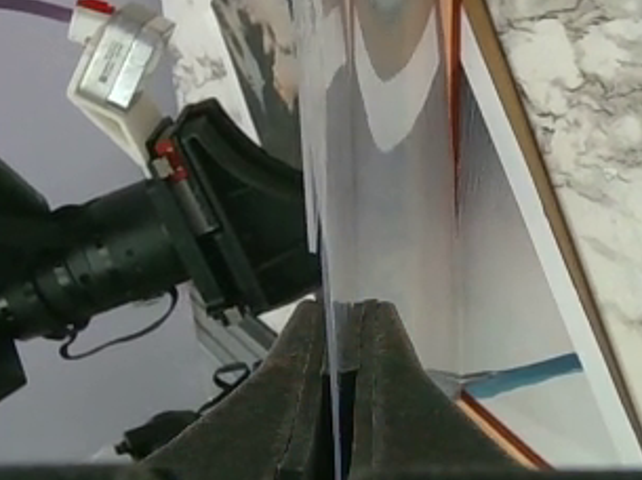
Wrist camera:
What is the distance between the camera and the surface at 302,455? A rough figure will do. 8 cm
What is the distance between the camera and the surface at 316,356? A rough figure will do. 11 cm
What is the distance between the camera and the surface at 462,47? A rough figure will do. 38 cm
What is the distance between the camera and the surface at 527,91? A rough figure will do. 35 cm
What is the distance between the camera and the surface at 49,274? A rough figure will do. 41 cm
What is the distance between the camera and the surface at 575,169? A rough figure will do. 33 cm
